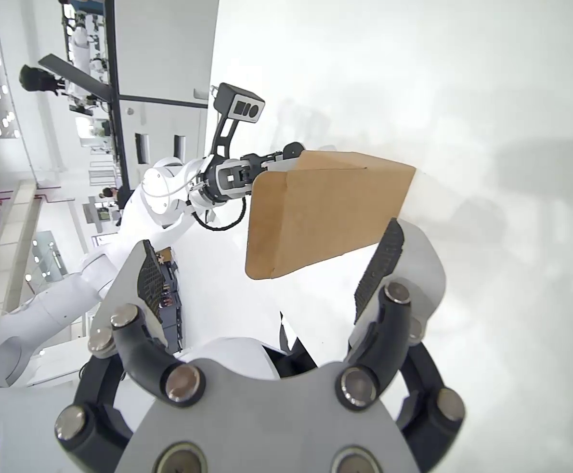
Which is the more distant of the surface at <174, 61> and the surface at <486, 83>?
surface at <174, 61>

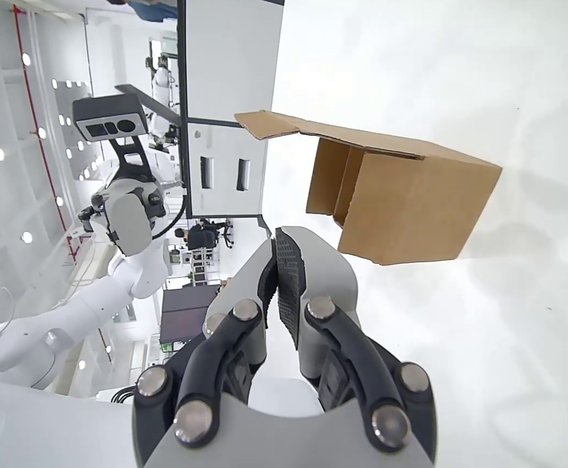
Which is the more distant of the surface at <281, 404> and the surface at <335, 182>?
surface at <281, 404>

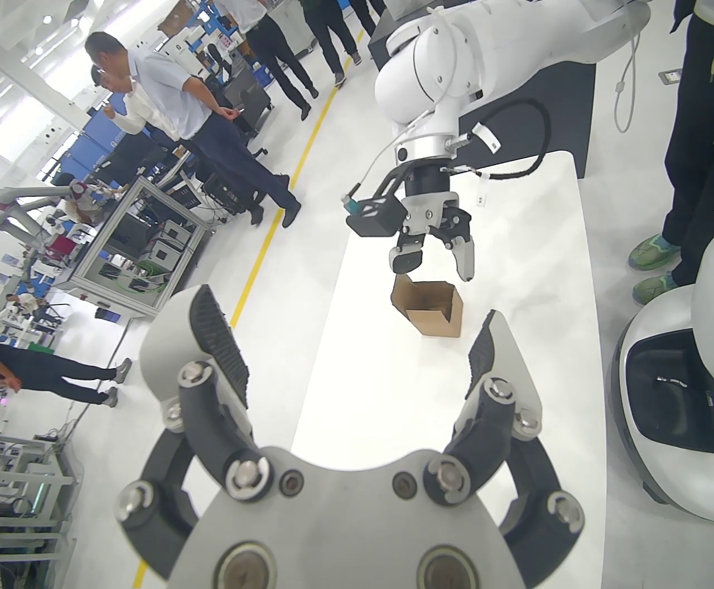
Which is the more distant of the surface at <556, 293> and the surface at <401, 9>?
surface at <401, 9>

